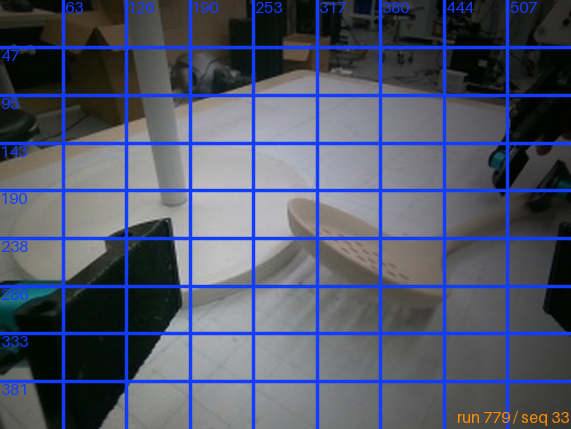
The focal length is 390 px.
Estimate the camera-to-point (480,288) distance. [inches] I'd estimate 9.2 inches.
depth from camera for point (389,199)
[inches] Its depth is about 12.9 inches.
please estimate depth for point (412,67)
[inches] Maybe 134.6 inches.
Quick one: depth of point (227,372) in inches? Roughly 7.4 inches from the viewpoint.
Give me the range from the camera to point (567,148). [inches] I'd estimate 16.7 inches.
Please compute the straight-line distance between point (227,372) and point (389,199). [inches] My estimate is 8.0 inches.
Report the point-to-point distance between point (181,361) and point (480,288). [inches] I get 7.1 inches.
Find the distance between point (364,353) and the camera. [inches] It's roughly 7.7 inches from the lens.
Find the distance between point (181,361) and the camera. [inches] 7.6 inches from the camera.
